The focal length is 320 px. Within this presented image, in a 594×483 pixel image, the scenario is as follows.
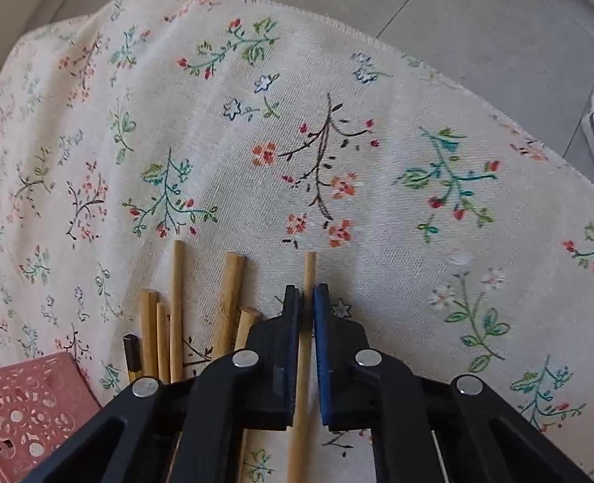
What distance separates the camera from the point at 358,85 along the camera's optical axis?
119 millimetres

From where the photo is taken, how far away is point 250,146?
13.4 centimetres

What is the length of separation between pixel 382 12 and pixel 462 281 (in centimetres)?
42.4

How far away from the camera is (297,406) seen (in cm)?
13.4

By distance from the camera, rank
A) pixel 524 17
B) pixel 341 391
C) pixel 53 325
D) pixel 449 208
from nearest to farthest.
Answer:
pixel 341 391, pixel 449 208, pixel 53 325, pixel 524 17

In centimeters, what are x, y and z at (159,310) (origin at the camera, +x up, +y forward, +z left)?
(-3.5, 14.9, 6.9)

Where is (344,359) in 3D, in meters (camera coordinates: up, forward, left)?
(-0.032, 0.083, -0.013)

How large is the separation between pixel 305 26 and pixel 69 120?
0.581ft

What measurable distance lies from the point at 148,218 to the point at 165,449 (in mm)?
118

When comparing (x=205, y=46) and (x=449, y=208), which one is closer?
(x=449, y=208)

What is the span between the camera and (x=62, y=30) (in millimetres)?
202

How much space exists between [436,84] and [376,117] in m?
0.035

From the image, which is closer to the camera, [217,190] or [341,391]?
[341,391]

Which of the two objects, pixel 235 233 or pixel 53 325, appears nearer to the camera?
pixel 235 233

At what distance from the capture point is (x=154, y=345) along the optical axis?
0.153 m

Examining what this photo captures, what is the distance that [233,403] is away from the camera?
0.068m

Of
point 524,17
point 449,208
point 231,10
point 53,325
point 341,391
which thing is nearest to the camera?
point 341,391

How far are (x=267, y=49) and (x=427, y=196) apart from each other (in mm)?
98

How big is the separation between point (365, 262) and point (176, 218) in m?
0.090

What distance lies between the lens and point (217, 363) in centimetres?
7.9

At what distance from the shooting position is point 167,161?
148mm

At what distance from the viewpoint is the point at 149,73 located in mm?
150

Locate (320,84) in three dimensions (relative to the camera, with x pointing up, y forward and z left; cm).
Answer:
(6.6, 12.4, -0.9)
